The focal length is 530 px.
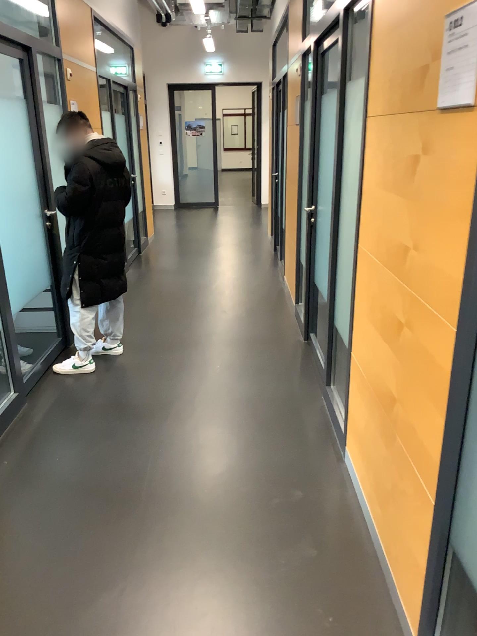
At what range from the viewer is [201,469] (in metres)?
2.54

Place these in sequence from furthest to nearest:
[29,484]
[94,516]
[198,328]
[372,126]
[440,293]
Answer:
[198,328] > [29,484] > [94,516] > [372,126] > [440,293]

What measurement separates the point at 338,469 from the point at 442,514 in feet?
3.77

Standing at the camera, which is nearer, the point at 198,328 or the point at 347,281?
the point at 347,281

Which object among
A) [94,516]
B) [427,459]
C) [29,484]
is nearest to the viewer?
[427,459]

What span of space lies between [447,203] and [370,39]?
100 centimetres

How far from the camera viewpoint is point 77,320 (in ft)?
12.5

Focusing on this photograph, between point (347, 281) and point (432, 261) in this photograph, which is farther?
point (347, 281)

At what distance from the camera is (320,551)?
6.61ft

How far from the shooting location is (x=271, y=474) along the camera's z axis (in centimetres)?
249

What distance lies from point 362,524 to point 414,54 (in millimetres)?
1716

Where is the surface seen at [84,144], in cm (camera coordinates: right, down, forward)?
(-98, -107, 339)

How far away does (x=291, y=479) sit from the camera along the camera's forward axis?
96.3 inches

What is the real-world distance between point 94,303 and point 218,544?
2056 mm

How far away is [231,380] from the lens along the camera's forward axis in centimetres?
344

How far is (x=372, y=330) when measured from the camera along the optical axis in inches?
78.7

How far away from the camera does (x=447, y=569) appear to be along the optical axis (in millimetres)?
1445

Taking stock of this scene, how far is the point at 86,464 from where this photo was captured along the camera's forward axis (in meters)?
2.57

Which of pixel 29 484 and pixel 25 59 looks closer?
pixel 29 484

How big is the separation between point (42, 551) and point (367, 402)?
140 cm

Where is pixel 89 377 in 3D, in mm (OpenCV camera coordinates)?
(-989, 445, 3523)

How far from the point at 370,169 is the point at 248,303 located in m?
3.01

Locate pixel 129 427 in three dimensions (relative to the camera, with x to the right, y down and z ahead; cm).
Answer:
(-60, 64, 290)
